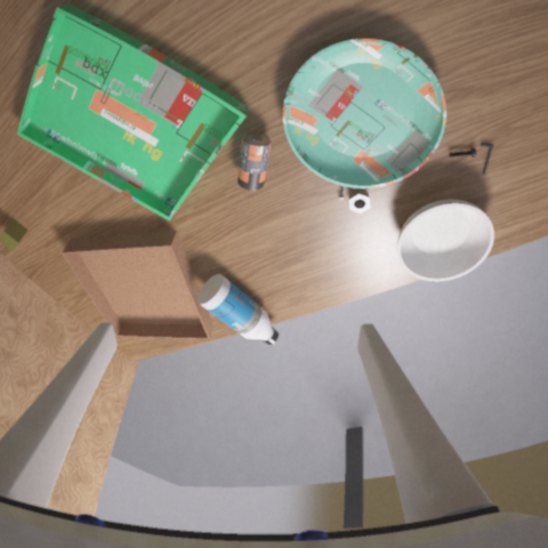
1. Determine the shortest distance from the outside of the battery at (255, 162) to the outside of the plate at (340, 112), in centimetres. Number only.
2.1
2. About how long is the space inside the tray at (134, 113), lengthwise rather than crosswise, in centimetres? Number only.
23.8
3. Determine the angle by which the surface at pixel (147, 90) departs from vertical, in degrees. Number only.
90
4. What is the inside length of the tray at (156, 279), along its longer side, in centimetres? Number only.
22.3
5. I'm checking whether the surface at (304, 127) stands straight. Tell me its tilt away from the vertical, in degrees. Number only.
66
